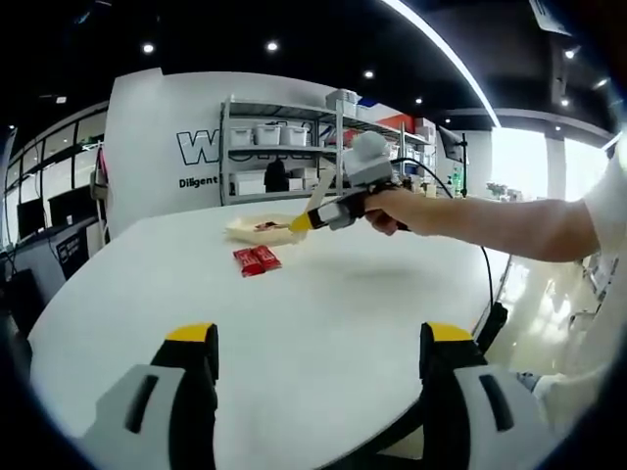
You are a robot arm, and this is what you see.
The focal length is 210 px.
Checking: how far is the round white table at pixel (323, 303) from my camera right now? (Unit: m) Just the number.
0.27

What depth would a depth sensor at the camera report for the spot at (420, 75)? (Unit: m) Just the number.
2.49

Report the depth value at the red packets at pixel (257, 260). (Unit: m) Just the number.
0.36

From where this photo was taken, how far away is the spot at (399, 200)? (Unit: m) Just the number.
0.28

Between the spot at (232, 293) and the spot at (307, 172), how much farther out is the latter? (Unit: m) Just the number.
2.69

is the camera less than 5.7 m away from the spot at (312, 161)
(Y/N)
Y

